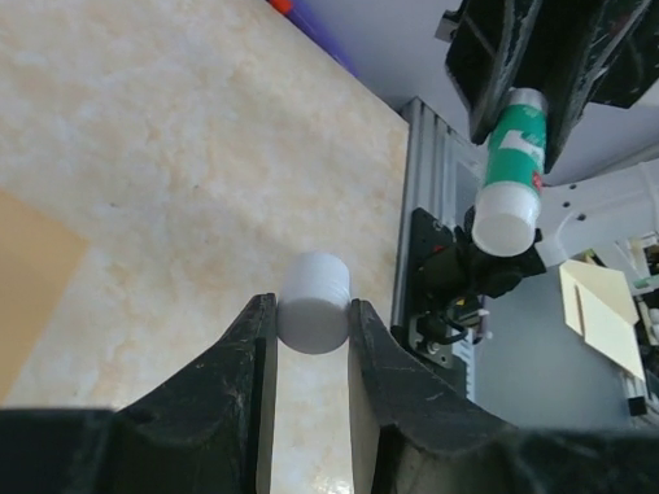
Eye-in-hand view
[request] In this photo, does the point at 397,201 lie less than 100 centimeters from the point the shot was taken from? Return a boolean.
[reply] true
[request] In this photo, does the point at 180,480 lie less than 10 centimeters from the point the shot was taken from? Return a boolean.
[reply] true
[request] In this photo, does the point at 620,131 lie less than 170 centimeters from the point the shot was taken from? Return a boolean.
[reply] true
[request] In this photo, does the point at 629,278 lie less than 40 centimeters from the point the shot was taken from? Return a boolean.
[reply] false
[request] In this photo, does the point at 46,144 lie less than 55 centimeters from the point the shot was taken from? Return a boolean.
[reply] true
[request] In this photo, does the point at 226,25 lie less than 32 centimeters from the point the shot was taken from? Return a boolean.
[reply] false
